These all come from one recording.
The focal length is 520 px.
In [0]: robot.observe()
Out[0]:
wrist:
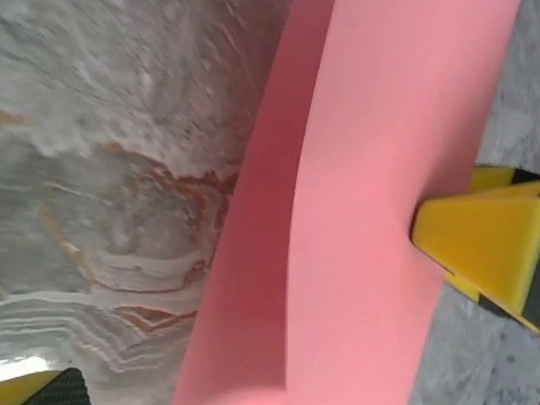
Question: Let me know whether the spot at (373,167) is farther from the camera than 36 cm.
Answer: No

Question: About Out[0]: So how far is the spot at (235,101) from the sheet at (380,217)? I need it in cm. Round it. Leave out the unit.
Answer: 6

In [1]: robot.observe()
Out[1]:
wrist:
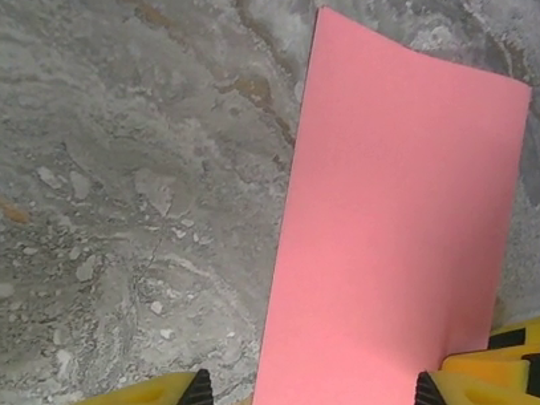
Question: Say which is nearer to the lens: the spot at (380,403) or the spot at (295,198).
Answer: spot at (295,198)

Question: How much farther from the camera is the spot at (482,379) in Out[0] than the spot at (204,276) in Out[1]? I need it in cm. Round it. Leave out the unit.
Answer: 50

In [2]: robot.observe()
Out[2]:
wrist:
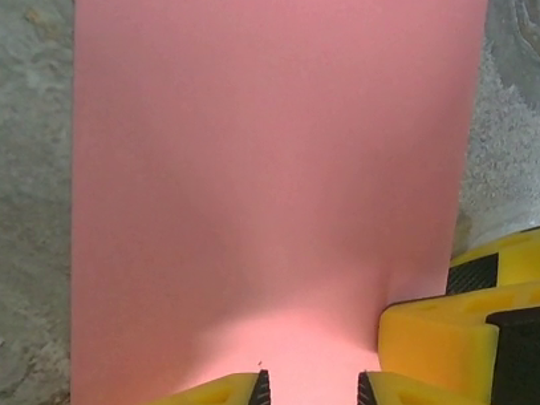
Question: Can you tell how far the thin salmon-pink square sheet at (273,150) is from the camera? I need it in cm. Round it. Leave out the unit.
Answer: 10

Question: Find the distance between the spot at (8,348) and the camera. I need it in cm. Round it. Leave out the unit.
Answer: 8

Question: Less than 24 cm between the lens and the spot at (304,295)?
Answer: Yes

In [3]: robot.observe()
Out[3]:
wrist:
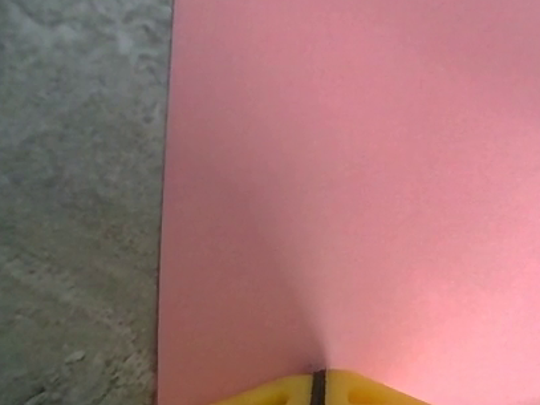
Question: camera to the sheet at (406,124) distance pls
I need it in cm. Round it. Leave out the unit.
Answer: 9

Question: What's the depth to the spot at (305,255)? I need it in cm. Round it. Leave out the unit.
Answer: 8

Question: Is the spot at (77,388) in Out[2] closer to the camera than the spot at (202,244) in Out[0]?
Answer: Yes

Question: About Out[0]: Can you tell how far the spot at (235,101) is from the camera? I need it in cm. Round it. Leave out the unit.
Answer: 15

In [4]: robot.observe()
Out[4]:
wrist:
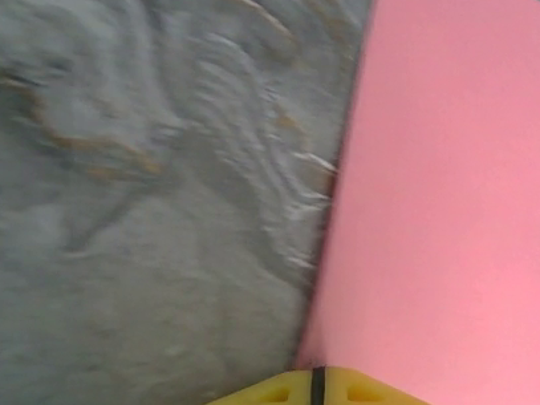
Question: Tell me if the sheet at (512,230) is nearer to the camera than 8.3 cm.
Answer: No

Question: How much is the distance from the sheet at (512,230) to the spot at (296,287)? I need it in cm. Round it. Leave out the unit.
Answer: 6

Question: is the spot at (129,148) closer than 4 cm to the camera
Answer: No

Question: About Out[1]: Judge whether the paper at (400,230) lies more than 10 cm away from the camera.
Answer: Yes

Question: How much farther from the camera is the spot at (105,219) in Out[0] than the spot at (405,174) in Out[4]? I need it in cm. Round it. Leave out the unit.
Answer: 3

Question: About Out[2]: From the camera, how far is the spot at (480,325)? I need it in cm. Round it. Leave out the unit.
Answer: 9

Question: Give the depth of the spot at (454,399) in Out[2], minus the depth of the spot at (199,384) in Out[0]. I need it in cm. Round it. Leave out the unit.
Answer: -10

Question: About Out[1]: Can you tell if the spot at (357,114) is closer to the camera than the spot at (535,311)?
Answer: Yes

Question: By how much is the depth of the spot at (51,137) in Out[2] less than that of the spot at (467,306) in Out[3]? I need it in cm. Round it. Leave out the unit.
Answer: 4

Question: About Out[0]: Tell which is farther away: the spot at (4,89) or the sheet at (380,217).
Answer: sheet at (380,217)

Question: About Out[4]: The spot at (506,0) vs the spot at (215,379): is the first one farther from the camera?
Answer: Yes

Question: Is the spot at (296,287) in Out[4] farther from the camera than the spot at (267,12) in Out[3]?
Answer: Yes

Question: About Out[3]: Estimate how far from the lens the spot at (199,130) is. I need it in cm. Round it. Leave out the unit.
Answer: 7

